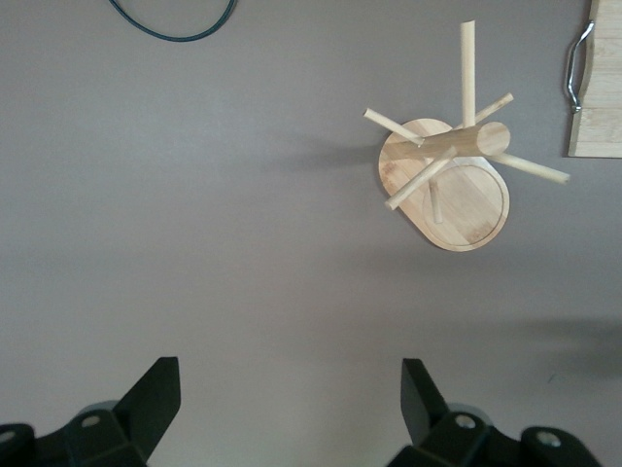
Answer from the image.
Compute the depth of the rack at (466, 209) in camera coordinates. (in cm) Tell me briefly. The distance between the lens and the rack at (466, 209) is 56cm.
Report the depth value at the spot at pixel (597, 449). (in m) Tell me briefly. The distance from the camera to the spot at pixel (597, 449) is 0.64m.
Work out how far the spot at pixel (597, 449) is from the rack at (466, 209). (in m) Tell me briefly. A string stretched from the spot at pixel (597, 449) to the rack at (466, 209) would measure 0.49m.
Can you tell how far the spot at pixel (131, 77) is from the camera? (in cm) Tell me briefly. From the viewpoint of this photo, the spot at pixel (131, 77) is 54cm away.
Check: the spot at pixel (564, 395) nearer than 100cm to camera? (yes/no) yes
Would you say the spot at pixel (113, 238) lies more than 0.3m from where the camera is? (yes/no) yes
